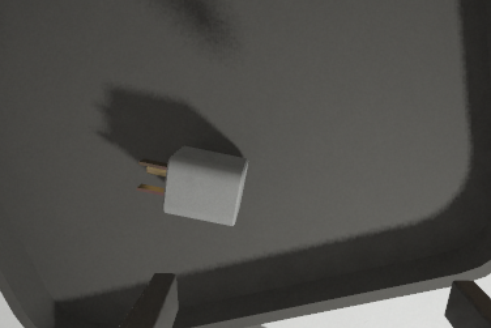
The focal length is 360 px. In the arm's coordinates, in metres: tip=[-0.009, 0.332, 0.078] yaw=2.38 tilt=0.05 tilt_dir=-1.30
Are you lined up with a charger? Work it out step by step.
Charger: at (200, 184)
Going straight down, the gripper lands at: (298, 203)
Gap right in the image ≈ -0.046 m
Gap up in the image ≈ 0.019 m
Image right, in the arm's axes = (cos(yaw), sin(yaw)) = (cos(2.38), sin(2.38)) = (-0.724, 0.690)
Image up, in the arm's axes = (-sin(yaw), cos(yaw)) = (-0.690, -0.724)
Move = gap right * image right + gap up * image up = -0.046 * (-0.724, 0.690) + 0.019 * (-0.690, -0.724) = (0.020, -0.045) m
Target = tip + move = (-0.009, 0.332) + (0.020, -0.045) = (0.011, 0.287) m
Distance to move = sqrt(0.020^2 + (-0.045)^2) = 0.049 m
Lined up (within 0.02 m)? 0.049 >= 0.02, so no
